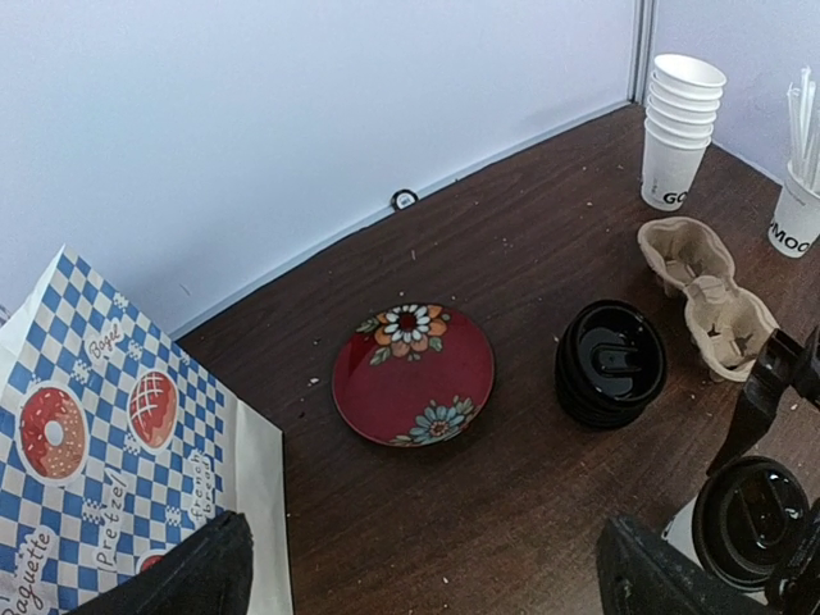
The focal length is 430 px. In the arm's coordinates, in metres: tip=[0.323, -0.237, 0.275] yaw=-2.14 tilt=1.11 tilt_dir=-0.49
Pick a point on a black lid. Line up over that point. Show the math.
Black lid: pixel (610, 361)
Spot straight below the gripper: (479, 593)
Offset right in the picture ≈ 0.116 m
Offset up in the picture ≈ 0.158 m
Picture right, in the arm's axes = (cos(yaw), sin(yaw)) = (cos(-2.14), sin(-2.14)) = (-0.539, -0.842)
Picture up, in the arm's axes = (-sin(yaw), cos(yaw)) = (0.842, -0.539)
Move = offset right · picture right + offset up · picture up = 0.116 · (-0.539, -0.842) + 0.158 · (0.842, -0.539) = (0.071, -0.183) m
Goal = tip + move = (0.323, -0.237) + (0.071, -0.183) = (0.394, -0.420) m
Length of the move = √(0.071² + (-0.183)²) = 0.196 m
Lined up before the move (within 0.02 m)? 0.196 ≥ 0.02, so no
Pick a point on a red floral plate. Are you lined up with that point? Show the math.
Red floral plate: pixel (414, 370)
Spot straight below the gripper: (479, 593)
Offset right in the picture ≈ -0.052 m
Offset up in the picture ≈ 0.208 m
Picture right, in the arm's axes = (cos(yaw), sin(yaw)) = (cos(-2.14), sin(-2.14)) = (-0.539, -0.842)
Picture up, in the arm's axes = (-sin(yaw), cos(yaw)) = (0.842, -0.539)
Move = offset right · picture right + offset up · picture up = -0.052 · (-0.539, -0.842) + 0.208 · (0.842, -0.539) = (0.203, -0.068) m
Goal = tip + move = (0.323, -0.237) + (0.203, -0.068) = (0.526, -0.305) m
Length of the move = √(0.203² + (-0.068)²) = 0.214 m
Lined up (within 0.02 m)? 0.214 ≥ 0.02, so no
